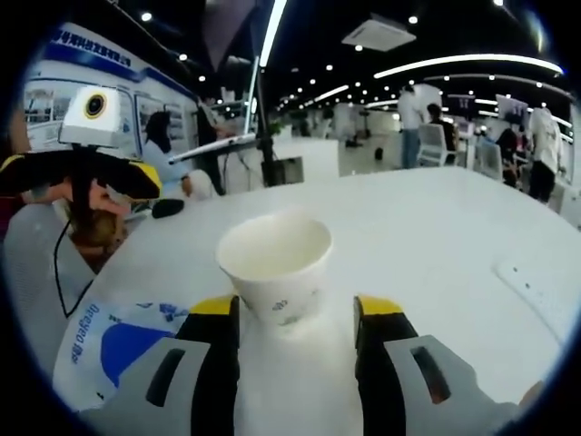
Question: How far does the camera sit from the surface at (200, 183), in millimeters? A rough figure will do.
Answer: ~1529 mm

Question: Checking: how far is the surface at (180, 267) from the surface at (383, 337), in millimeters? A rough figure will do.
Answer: ~248 mm

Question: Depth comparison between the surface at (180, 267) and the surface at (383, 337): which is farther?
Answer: The surface at (180, 267)

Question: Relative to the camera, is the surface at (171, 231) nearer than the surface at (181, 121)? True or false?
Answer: True

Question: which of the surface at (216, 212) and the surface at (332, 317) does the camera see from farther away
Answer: The surface at (216, 212)

